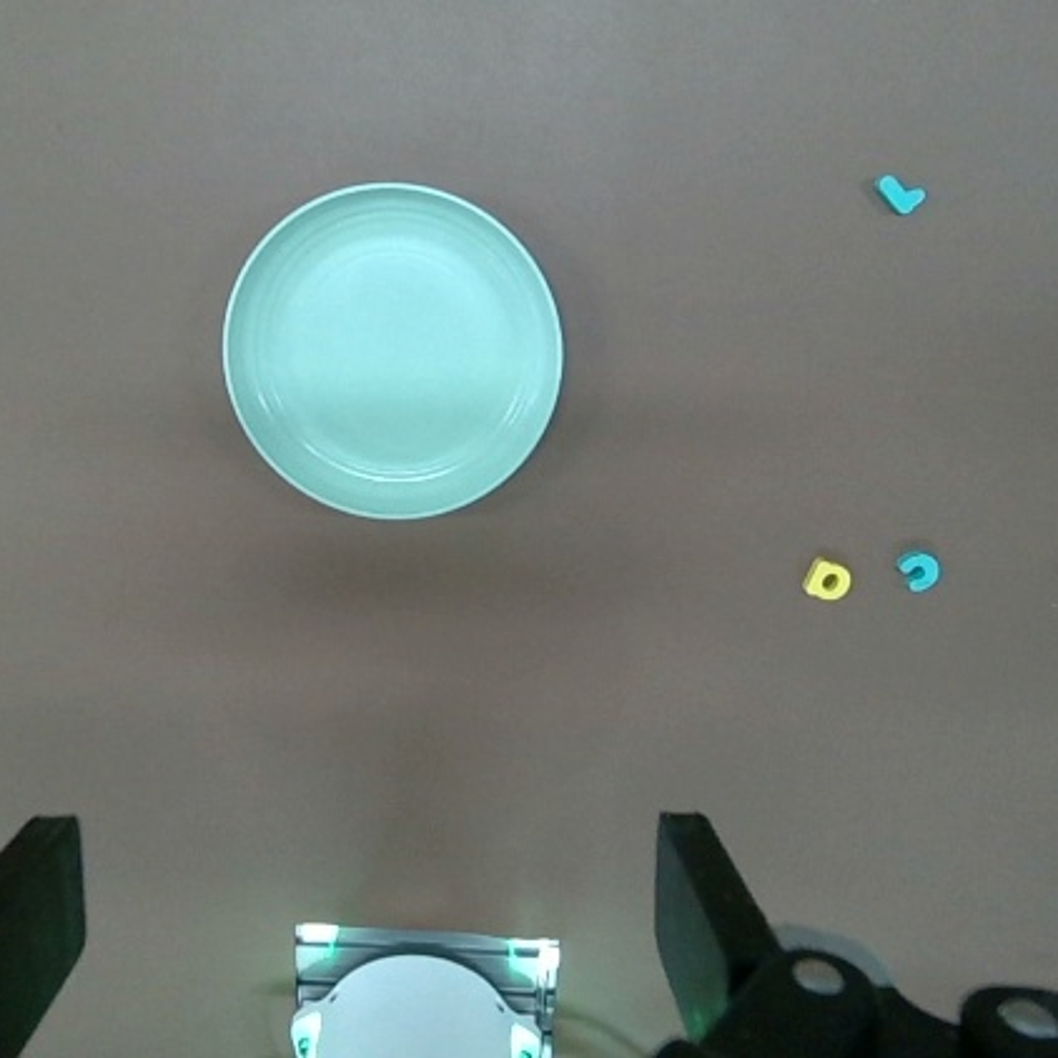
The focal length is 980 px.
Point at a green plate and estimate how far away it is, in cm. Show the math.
Position in the image: (389, 317)
Edge pixels: (224, 350), (560, 350)
Apparent size = 560 - 224 = 336 px
True size ≈ 19.7 cm
Distance = focal length * true size / apparent size = 980 * 19.7 / 336 = 57.5 cm
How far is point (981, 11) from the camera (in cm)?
52.4
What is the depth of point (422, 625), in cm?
64.2
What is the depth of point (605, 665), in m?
0.645
